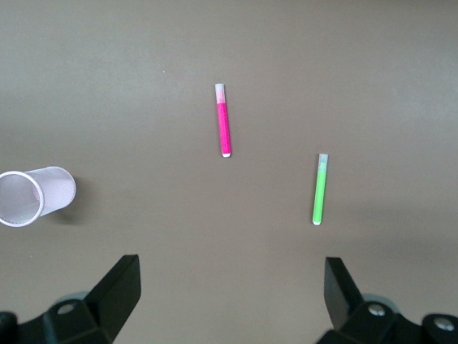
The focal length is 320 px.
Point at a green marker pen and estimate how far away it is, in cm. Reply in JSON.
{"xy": [322, 158], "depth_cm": 57.5}
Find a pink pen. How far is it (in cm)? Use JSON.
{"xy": [219, 87], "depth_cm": 56.6}
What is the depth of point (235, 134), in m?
0.579
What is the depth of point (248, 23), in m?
0.562
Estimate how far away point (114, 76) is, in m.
0.576
